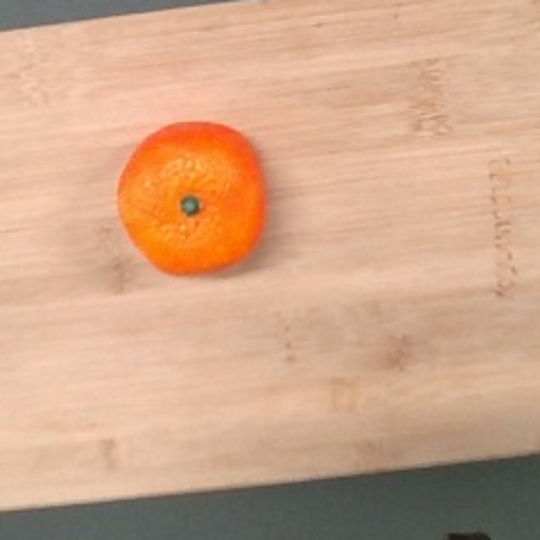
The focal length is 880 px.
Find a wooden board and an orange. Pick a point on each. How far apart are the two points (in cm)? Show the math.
Wooden board: at (387, 331), depth ≈ 43.6 cm
Orange: at (190, 184), depth ≈ 36.1 cm
Offset across the image ≈ 11.4 cm
Depth offset = 43.6 − 36.1 = 7.5 cm
Straight-line distance = √(offset across the image² + depth offset²) = √(11.4² + 7.5²) = 13.6 cm
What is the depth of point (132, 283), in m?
0.43
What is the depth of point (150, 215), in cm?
36.4
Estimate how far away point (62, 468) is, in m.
0.45
